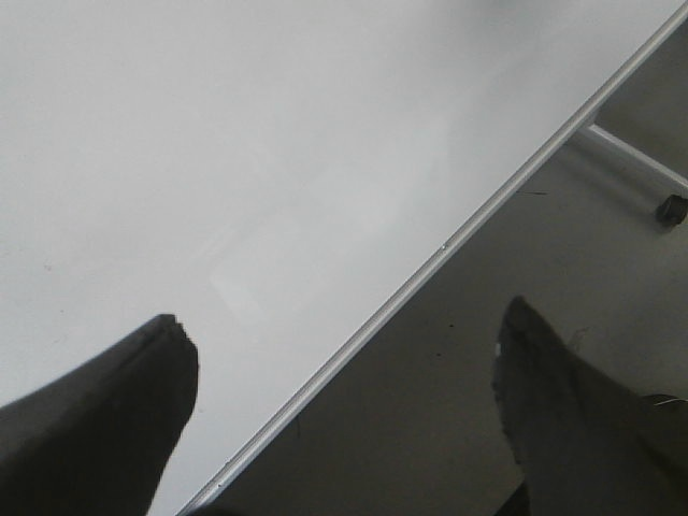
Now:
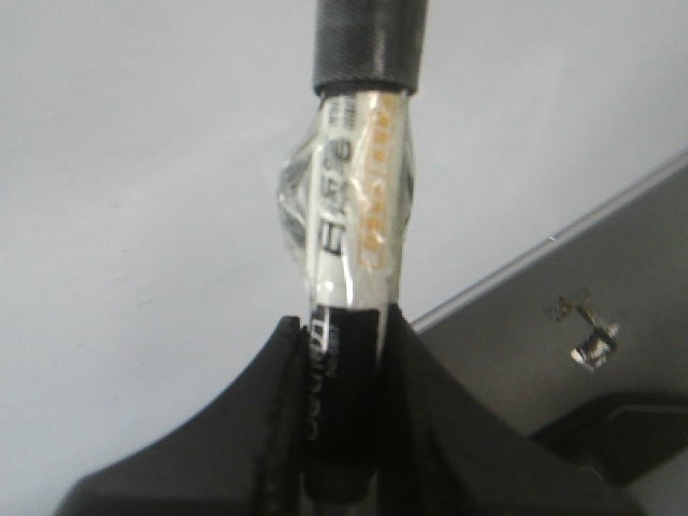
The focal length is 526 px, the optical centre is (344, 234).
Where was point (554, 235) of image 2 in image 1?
[440, 246]
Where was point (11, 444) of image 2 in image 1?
out of view
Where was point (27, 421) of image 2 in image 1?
out of view
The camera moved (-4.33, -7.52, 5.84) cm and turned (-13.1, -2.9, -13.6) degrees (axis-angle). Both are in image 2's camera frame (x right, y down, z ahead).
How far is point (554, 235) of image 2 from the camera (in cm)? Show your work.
In image 1: (440, 246)
Lens distortion: small
Corrected for the turn = (440, 246) rotated by (13.1, 2.9, 13.6) degrees = (478, 151)
Shift in y = 151 - 235 = -84 px
Pixels from centre = 151 - 234 = -83 px
Depth = (focal length × move down - pixels from centre × move ahead) / shift = (526 × (-7.52) - (-83) × 5.84) / (-84) = (-3955.52 - (-484.72)) / (-84) = -3470.8 / (-84) = 41.3 cm
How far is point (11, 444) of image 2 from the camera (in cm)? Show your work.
In image 1: out of view, so can't triangulate
Depth by eye ≈ 32.7 cm
